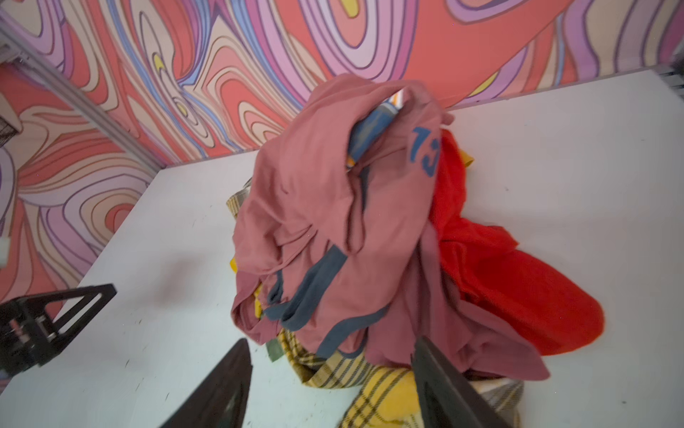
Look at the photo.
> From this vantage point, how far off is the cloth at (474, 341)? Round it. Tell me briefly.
Depth: 20 cm.
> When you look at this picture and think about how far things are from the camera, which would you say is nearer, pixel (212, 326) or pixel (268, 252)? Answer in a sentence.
Pixel (268, 252) is closer to the camera.
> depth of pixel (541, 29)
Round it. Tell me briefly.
Looks like 36 cm.
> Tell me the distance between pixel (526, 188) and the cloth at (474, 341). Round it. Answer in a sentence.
My estimate is 22 cm.
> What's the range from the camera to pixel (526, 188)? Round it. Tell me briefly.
31 cm, roughly.
